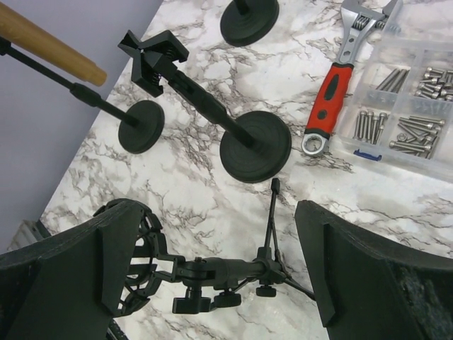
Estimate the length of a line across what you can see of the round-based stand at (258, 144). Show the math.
True size ≈ 10.6 cm
Opposite edges: (232, 175), (280, 118)
Size in the image = √((280 − 232)² + (175 − 118)²) = 75 px
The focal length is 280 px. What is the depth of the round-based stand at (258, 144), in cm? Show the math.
Distance from the camera = focal length × true size / size in the image = 280 × 10.6 / 75 = 39.6 cm
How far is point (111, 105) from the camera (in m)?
0.48
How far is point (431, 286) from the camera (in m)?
0.05
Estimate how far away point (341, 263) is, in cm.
9.2
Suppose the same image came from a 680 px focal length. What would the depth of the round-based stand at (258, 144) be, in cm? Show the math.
Distance from the camera = focal length × true size / size in the image = 680 × 10.6 / 75 = 96.1 cm
